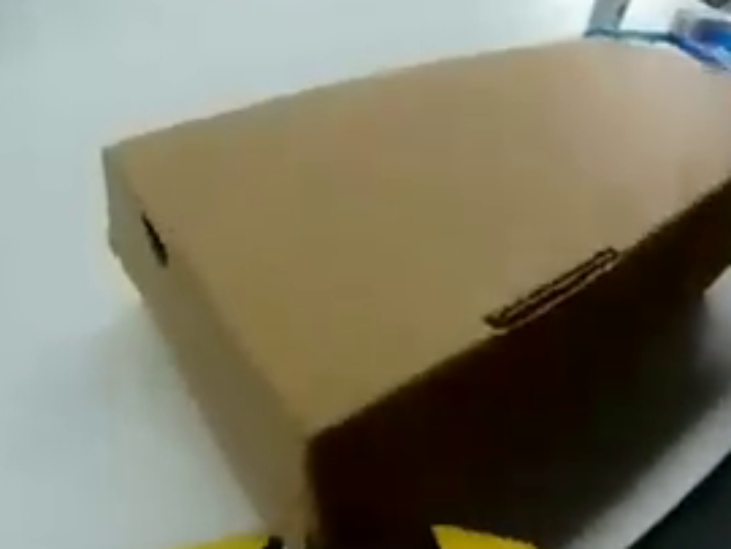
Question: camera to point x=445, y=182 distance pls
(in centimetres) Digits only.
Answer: 17.1

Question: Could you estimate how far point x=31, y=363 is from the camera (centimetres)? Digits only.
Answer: 22.8

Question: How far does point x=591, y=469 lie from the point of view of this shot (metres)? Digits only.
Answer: 0.234

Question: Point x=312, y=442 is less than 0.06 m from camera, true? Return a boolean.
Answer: false

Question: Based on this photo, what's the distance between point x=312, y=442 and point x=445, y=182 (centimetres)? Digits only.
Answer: 9.2

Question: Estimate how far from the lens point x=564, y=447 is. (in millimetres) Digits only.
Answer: 240

